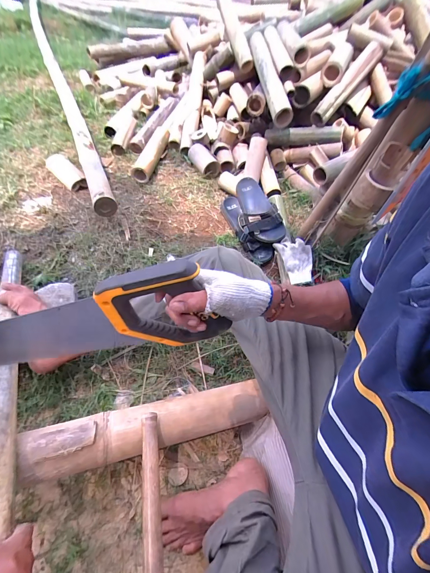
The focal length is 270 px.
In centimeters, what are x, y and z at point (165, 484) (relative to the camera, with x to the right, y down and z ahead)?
(-10.3, 41.8, 56.8)

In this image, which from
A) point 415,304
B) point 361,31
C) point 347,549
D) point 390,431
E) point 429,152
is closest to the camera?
point 415,304

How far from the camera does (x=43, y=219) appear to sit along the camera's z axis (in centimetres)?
87.9

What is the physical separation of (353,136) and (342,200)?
1.660 feet

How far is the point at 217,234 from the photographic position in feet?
3.048

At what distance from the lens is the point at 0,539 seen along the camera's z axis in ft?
1.148

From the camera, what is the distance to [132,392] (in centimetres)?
67.8

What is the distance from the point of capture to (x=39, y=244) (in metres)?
0.842

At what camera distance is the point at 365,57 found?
1021 millimetres

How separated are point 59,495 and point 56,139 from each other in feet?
4.288

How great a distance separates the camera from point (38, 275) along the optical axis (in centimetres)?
78.3

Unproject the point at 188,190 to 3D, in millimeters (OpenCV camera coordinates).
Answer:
(-103, -374, 1051)

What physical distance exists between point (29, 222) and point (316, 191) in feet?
3.256

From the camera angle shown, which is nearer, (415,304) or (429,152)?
(415,304)

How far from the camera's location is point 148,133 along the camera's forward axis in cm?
119.5

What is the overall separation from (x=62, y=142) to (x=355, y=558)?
1.533 m

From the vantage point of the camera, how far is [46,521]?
1.693 ft

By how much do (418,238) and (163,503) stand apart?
61.4 cm

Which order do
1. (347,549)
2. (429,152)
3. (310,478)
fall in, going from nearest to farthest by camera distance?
(347,549)
(310,478)
(429,152)

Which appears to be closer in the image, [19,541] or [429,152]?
[19,541]

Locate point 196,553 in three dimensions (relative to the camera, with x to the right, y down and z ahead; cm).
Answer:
(-3.4, 49.9, 50.5)

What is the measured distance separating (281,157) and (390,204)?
555 mm

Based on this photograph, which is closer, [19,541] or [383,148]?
[19,541]
